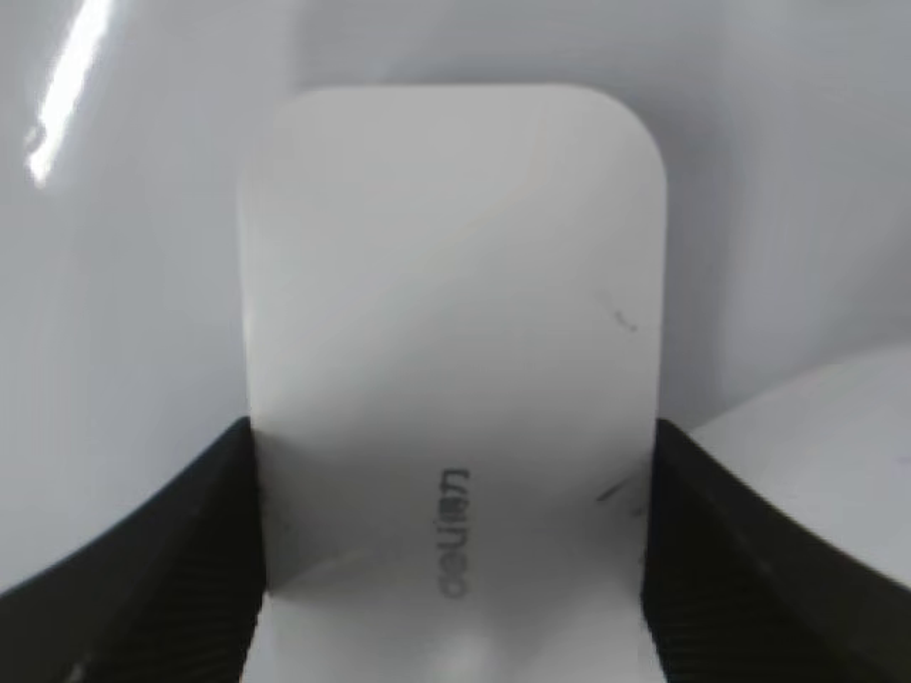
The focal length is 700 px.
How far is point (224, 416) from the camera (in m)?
0.147
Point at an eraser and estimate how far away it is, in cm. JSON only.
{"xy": [453, 327], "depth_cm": 10.1}
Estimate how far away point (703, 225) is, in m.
0.125
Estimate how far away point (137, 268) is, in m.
0.138
